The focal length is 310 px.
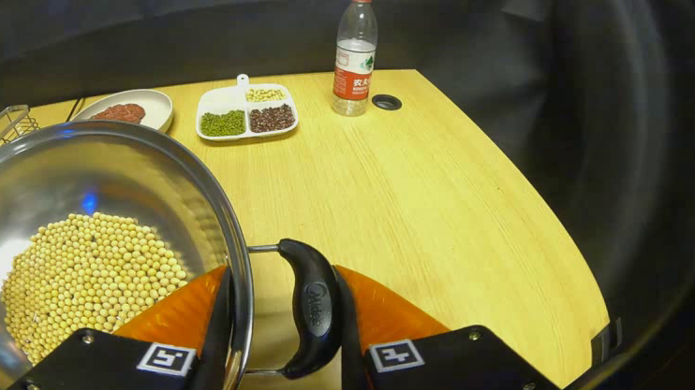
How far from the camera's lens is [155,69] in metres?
0.439

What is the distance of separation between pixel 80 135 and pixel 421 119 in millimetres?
475

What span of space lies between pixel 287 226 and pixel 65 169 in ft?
0.730

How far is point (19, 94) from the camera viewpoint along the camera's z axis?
0.332 metres

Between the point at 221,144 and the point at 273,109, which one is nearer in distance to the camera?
the point at 221,144

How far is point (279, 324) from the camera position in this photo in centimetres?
23.7

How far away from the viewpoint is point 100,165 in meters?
0.160

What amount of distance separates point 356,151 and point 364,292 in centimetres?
31.0

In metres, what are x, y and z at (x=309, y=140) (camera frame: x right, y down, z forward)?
(-0.053, -0.087, 0.416)

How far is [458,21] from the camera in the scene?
1.752 ft

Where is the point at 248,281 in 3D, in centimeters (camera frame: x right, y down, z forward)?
(-3.8, 4.2, 11.5)

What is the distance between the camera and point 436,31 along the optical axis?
544 mm

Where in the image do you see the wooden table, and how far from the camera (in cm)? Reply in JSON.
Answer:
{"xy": [423, 196], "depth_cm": 36.4}

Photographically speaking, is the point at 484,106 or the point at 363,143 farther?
the point at 484,106

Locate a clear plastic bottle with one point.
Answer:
(354, 51)

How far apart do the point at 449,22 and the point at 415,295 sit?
1.972 ft

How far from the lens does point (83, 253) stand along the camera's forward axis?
0.492 feet

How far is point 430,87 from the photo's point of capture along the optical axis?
57.6cm

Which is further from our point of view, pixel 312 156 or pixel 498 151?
pixel 498 151
